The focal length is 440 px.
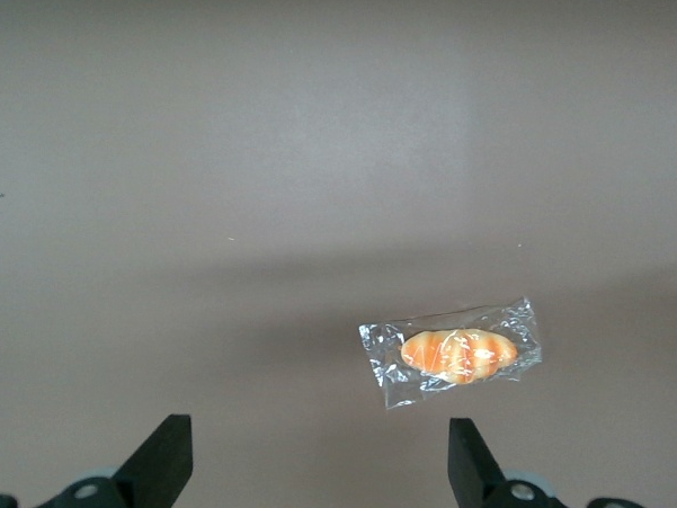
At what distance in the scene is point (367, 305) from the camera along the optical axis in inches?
20.10

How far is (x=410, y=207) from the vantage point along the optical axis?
1.624 feet

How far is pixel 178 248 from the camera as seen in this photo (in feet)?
1.64

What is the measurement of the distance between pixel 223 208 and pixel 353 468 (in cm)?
35.3

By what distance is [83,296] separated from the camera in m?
0.51

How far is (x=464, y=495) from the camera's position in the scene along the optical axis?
0.12 meters

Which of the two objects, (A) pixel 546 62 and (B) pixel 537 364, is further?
(B) pixel 537 364

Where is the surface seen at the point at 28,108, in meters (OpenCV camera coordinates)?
(-0.333, -0.156, 0.479)

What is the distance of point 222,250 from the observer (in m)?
0.50

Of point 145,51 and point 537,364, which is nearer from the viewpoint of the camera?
point 145,51

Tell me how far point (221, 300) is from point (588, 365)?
45.0cm

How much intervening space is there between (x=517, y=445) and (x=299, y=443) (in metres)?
0.27

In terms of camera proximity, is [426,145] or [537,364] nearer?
[426,145]

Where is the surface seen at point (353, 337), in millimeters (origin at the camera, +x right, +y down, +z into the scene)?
(17, 99, 515)

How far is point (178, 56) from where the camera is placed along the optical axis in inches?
18.56

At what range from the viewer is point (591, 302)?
1.678ft

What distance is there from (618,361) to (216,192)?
52.1 centimetres

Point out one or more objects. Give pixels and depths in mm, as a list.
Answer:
- roll (459, 355): 480 mm
